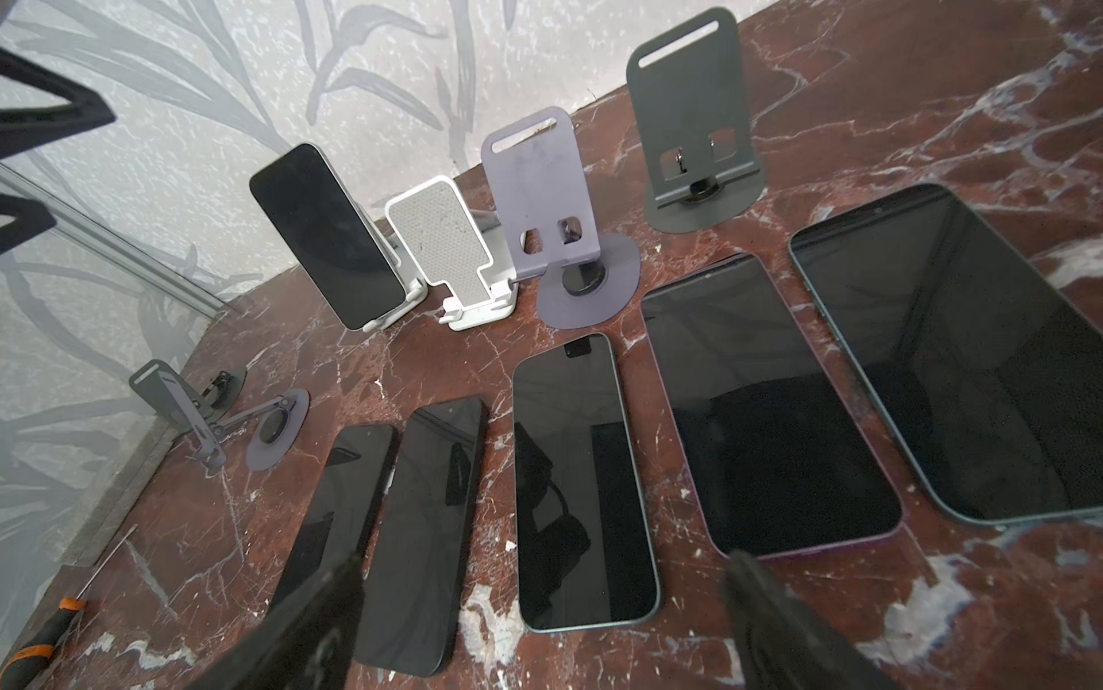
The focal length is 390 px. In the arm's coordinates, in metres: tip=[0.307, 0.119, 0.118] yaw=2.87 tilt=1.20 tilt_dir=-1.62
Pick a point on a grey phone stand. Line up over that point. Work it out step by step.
Grey phone stand: at (679, 108)
Where the gripper would land: (650, 615)
Offset right in the image ≈ 0.080 m
Offset up in the image ≈ 0.221 m
Image right, in the arm's axes = (cos(yaw), sin(yaw)) = (cos(2.87), sin(2.87)) = (-0.963, 0.268)
Image up, in the arm's axes = (-sin(yaw), cos(yaw)) = (-0.268, -0.963)
Move = offset right · image right + offset up · image up = 0.080 · (-0.963, 0.268) + 0.221 · (-0.268, -0.963) = (-0.136, -0.191) m
Goal = tip + move = (0.307, 0.119) + (-0.136, -0.191) = (0.171, -0.072) m
Length of the move = √((-0.136)² + (-0.191)²) = 0.234 m
Lined up to begin with (within 0.02 m)? 0.234 ≥ 0.02, so no
